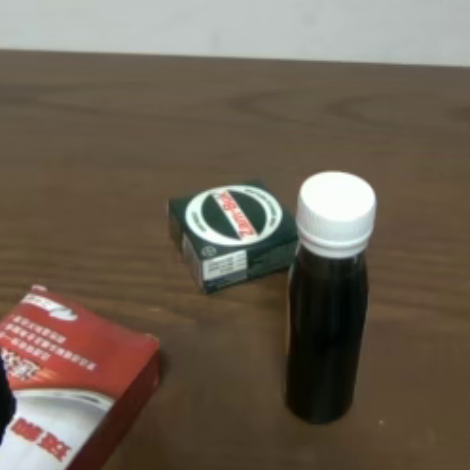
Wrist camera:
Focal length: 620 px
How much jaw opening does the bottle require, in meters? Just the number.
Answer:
0.031
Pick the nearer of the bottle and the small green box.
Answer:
bottle
